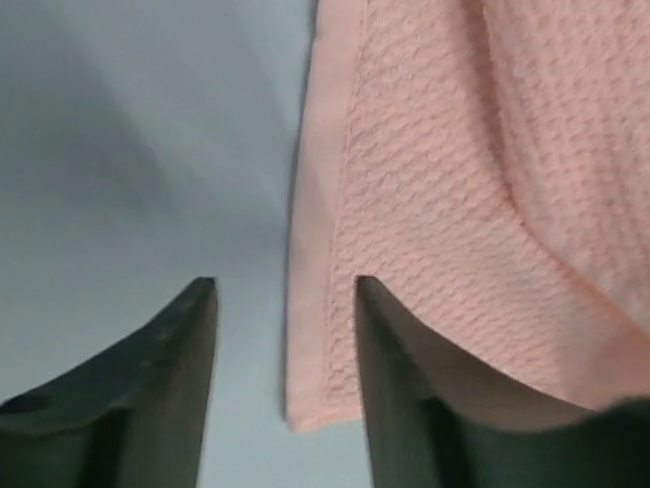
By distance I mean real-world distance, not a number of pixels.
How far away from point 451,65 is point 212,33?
65 mm

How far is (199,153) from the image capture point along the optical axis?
0.512ft

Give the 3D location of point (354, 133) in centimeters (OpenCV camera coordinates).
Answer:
(0.7, -3.0, 16.4)

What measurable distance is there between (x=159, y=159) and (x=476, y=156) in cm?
9.1

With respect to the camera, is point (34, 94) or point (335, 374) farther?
point (335, 374)

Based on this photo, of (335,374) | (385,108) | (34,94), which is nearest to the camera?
(34,94)

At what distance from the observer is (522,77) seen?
0.160 metres

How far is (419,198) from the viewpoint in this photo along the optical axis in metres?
0.179

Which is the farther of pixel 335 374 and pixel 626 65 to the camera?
pixel 335 374

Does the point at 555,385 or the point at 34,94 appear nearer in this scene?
the point at 34,94

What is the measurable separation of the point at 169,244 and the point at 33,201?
3.6 centimetres

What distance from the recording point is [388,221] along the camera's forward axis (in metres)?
0.180

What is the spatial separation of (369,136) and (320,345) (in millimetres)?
68

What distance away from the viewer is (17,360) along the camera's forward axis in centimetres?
16.5

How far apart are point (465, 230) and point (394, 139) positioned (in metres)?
0.040

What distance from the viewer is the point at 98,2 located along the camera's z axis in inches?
5.27

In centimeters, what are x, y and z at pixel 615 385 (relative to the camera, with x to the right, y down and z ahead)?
(10.8, 5.2, 23.6)

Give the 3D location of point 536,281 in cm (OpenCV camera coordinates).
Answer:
(7.0, 1.2, 20.8)

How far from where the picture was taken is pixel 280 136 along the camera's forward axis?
161 mm

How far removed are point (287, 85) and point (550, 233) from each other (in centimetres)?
9.5

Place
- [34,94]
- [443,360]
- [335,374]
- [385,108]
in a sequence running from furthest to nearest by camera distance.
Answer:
[335,374]
[385,108]
[34,94]
[443,360]

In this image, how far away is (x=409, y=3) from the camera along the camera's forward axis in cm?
15.4

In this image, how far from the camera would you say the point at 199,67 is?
0.480 feet
